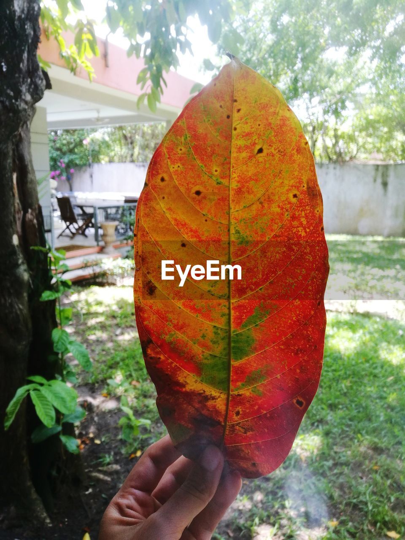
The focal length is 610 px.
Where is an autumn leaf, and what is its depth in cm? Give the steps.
Location: (235, 320)
Opposite edges: (231, 61), (241, 473)
Size in pixels = √((241 − 231)² + (473 − 61)²) = 412 px
Physical size ≈ 25.0 cm
Distance = focal length × physical size ÷ size in pixels = 610 × 25.0 ÷ 412 = 37.0 cm
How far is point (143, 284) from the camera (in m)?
0.37
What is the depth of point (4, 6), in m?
0.49
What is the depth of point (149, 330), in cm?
37.1
